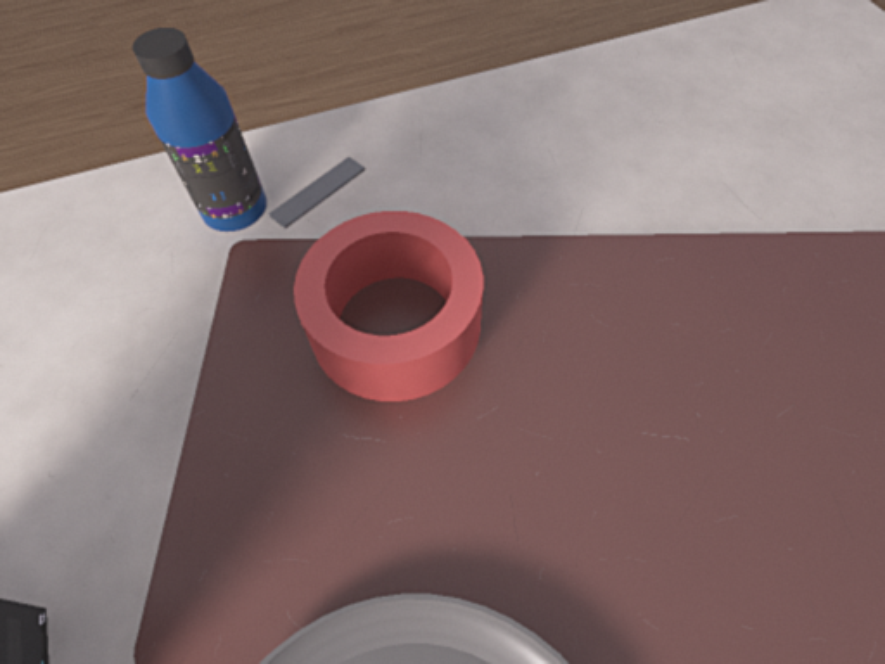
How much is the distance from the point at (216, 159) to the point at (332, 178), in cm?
10 cm.
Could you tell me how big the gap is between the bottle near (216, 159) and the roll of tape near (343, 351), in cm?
9 cm.
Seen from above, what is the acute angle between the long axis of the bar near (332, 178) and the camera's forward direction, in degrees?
45 deg.
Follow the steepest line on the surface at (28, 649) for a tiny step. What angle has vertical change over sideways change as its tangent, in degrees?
90 deg.
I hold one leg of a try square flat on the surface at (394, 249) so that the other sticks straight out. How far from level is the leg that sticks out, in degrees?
0 deg.
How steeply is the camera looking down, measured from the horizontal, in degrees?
59 deg.
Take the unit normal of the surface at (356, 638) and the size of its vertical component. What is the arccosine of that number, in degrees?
26 deg.
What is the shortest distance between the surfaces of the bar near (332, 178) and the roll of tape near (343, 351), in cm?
7 cm.
